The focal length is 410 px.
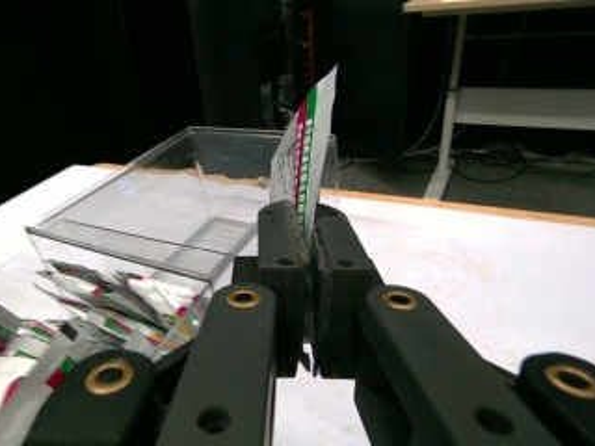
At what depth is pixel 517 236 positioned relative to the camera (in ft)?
1.275

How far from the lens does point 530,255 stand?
36.6 cm

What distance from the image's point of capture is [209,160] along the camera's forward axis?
1.331 feet

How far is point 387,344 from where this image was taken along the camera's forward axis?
0.064m

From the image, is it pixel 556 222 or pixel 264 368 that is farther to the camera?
pixel 556 222

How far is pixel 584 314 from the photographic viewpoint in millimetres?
308

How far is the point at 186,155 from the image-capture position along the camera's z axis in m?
0.392

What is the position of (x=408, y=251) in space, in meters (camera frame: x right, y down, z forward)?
(0.101, 0.027, 0.382)

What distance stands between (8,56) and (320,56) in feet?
4.111

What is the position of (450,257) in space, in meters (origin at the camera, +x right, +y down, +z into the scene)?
(0.135, 0.031, 0.371)

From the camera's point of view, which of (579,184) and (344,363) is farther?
(579,184)

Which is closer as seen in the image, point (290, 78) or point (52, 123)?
point (52, 123)

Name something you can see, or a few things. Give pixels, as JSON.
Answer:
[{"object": "sachet", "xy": [304, 147]}]

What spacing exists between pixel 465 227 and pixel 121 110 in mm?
1349

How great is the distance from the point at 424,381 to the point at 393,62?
1.652 m

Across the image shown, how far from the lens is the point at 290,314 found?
0.262ft

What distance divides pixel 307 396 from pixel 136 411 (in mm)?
233

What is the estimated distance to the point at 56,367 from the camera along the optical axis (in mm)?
159
